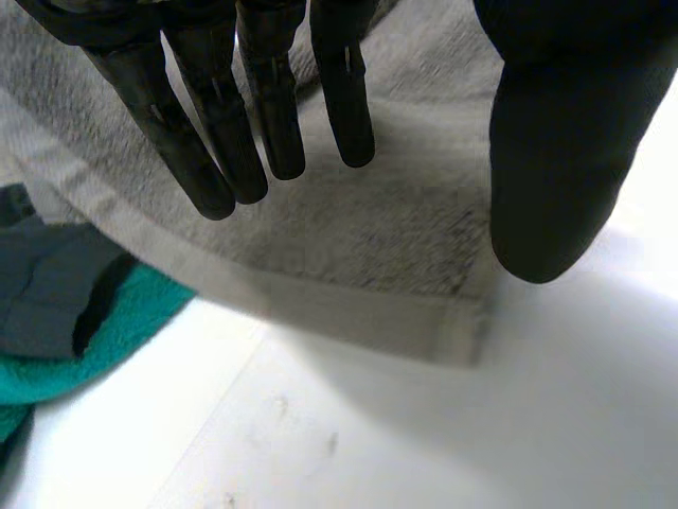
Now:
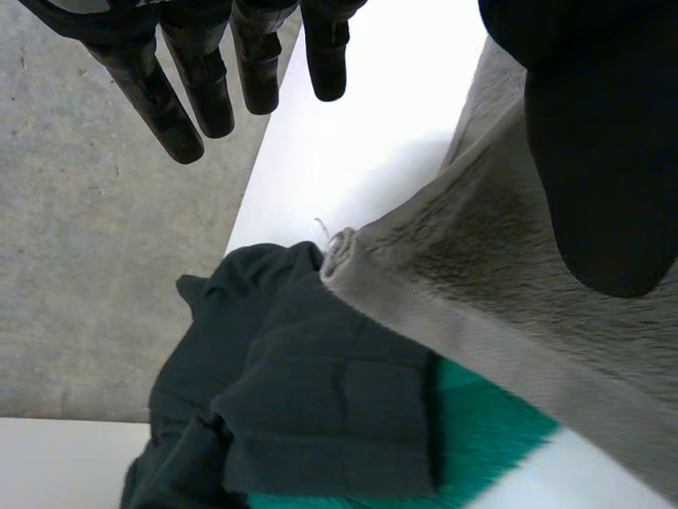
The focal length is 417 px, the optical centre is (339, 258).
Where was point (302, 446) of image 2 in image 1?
out of view
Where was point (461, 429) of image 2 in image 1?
[116, 310]
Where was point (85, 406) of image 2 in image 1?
out of view
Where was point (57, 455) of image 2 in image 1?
out of view
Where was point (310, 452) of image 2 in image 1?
out of view
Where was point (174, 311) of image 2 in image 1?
out of view
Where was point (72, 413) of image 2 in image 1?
out of view
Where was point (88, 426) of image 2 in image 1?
out of view
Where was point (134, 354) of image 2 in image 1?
out of view
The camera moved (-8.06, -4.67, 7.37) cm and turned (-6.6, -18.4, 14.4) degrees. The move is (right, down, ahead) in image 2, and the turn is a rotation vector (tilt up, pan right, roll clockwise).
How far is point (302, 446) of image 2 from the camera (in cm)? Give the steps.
Match in image 1: out of view, so can't triangulate
Estimated depth ≈ 17.1 cm
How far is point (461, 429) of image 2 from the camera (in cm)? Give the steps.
Match in image 1: (116, 310)
Lens distortion: small
Without the rotation = (116, 310) rotated by (6.6, 18.4, -14.4) degrees = (279, 291)
Shift in x = 279 − 461 = -182 px
Pixels from centre = 279 − 339 = -60 px
Depth = (focal length × move right − pixels from centre × move ahead) / shift = (417 × (-8.06) − (-60) × 7.37) / (-182) = (-3361.02 − (-442.2)) / (-182) = -2918.82 / (-182) = 16.0 cm
